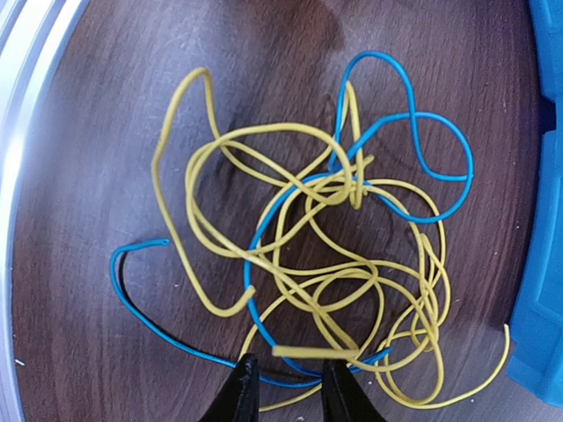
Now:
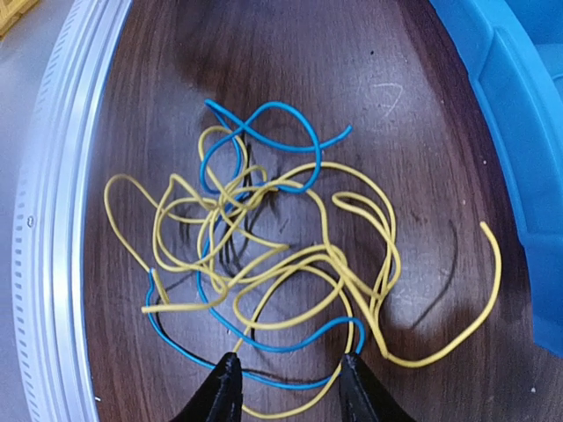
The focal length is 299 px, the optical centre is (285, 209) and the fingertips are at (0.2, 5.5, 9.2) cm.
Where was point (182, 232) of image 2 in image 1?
[220, 169]
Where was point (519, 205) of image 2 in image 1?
[542, 282]
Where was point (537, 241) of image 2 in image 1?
[547, 315]
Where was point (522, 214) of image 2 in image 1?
[540, 290]
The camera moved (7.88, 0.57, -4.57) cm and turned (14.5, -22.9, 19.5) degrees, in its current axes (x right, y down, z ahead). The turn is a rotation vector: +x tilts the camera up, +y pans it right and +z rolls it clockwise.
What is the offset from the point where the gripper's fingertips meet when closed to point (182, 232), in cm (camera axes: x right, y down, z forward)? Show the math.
Match in image 1: (220, 169)
Lens distortion: small
Corrected for the turn = (220, 169) rotated by (-14.5, 22.9, -19.5) degrees = (343, 248)
Disparity in x = 343 - 182 = 161 px
Pixels from centre = 343 - 285 = 58 px
Depth = (focal length * move right - pixels from centre * move ahead) / disparity = (299 * 7.88 - 58 * (-4.57)) / 161 = (2356.12 - (-265.06)) / 161 = 2621.18 / 161 = 16.3 cm
Right of the camera: about -5.9 cm
Down from the camera: about 1.3 cm
Offset = (right, down, depth) - fingertips = (-5.9, 1.3, 16.3) - (0.2, 5.5, 9.2) = (-6.1, -4.2, 7.1) cm
Between the fingers? no
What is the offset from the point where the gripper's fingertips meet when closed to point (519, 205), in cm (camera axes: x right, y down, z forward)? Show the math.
Match in image 1: (542, 282)
Lens distortion: too large to triangulate
Depth: about 8.8 cm
Right of the camera: about 8.7 cm
Down from the camera: about -0.1 cm
Offset = (right, down, depth) - fingertips = (8.7, -0.1, 8.8) - (0.2, 5.5, 9.2) = (8.5, -5.6, -0.4) cm
Between the fingers? no
